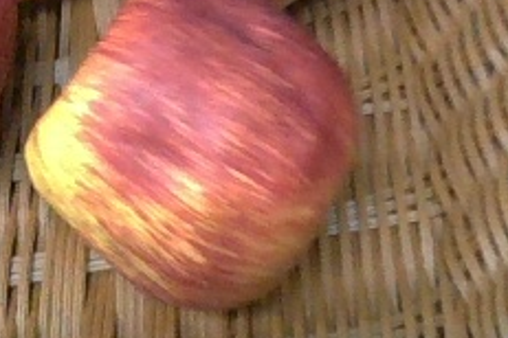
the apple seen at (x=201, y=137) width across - 2.4in
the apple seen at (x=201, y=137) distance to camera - 6.8in
